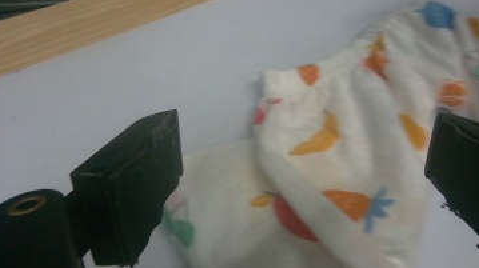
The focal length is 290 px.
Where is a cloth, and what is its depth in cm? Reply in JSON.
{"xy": [348, 107], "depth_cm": 20.8}
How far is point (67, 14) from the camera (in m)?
0.274
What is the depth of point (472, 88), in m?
0.202
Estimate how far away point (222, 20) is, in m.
0.253
